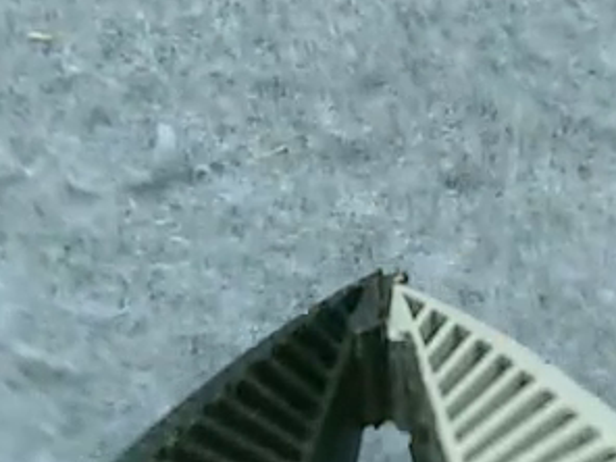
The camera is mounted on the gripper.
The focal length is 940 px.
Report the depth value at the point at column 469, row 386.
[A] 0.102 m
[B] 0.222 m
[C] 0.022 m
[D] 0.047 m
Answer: A
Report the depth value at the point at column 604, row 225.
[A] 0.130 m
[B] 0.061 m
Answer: A
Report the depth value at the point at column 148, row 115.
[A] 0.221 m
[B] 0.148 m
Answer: B
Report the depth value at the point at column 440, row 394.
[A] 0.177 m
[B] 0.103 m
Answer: B
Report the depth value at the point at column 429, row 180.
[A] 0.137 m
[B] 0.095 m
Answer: A
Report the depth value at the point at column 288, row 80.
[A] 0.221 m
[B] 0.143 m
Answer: B
